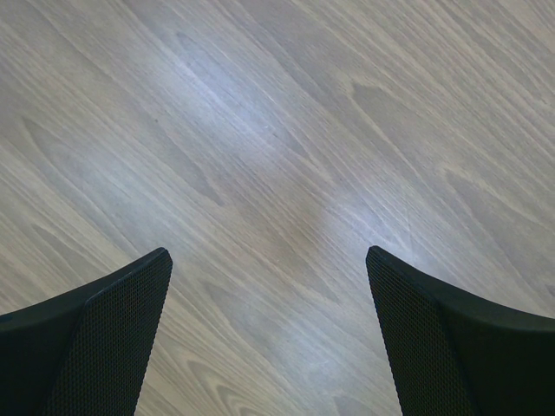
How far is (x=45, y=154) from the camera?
0.304 m

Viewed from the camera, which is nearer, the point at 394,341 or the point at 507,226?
the point at 394,341

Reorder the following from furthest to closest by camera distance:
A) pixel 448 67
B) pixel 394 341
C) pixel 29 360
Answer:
pixel 448 67 > pixel 394 341 > pixel 29 360

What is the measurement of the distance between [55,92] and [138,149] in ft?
0.294

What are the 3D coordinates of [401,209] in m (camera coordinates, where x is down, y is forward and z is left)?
(-0.001, 0.296, -0.106)

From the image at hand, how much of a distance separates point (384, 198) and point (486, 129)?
0.338 ft

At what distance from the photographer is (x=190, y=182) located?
30.1 cm

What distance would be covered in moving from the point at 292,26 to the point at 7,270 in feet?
1.113

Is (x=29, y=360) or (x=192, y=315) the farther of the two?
(x=192, y=315)

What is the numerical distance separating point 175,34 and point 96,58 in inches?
2.87

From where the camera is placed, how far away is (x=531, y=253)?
29.5cm

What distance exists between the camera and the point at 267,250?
30.4cm

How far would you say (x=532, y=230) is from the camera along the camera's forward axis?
293 millimetres

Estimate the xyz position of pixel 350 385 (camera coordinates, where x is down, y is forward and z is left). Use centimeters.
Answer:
(15.9, 31.0, -6.5)

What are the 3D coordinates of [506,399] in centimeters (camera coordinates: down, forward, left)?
(3.5, 6.2, -4.2)

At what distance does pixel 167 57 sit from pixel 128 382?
0.267 m

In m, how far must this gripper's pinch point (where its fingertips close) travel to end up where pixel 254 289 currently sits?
0.167

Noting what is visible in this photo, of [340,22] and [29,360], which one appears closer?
[29,360]

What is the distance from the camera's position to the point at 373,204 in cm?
29.6

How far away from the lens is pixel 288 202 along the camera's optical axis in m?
0.299

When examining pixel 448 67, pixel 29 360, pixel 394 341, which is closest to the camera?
pixel 29 360

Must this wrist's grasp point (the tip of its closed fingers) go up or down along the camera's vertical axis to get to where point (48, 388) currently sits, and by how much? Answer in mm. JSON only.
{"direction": "down", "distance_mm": 19}

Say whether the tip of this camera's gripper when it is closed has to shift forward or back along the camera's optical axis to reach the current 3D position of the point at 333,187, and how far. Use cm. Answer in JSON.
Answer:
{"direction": "forward", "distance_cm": 14.8}

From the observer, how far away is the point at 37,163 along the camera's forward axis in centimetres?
30.5

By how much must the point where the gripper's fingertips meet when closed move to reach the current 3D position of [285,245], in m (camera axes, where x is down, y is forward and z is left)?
(0.012, 0.153, -0.011)

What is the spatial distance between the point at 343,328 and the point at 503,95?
0.793ft

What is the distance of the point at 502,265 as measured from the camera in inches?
11.66
